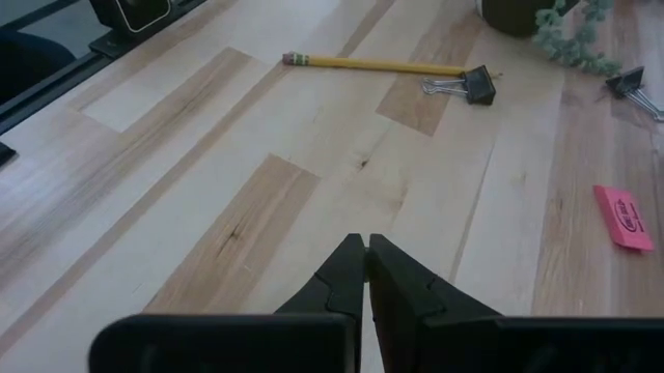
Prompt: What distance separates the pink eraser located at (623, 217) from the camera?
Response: Roughly 22.2 cm from the viewpoint.

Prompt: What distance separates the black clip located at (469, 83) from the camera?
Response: Roughly 27.5 cm from the viewpoint.

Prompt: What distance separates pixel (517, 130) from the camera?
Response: Roughly 26.3 cm from the viewpoint.

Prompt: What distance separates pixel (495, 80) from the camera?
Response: Roughly 29.5 cm from the viewpoint.

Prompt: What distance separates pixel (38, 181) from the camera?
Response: Roughly 18.8 cm from the viewpoint.

